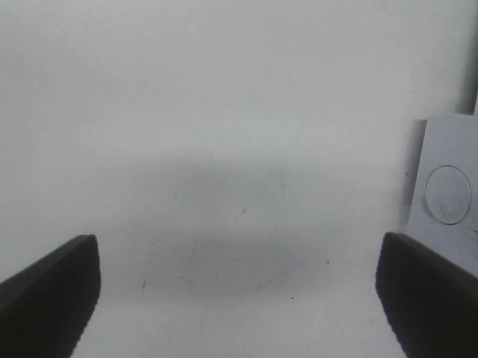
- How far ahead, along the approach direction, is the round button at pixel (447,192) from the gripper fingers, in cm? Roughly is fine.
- 10 cm
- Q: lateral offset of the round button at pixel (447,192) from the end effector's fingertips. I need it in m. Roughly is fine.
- right by 0.13 m
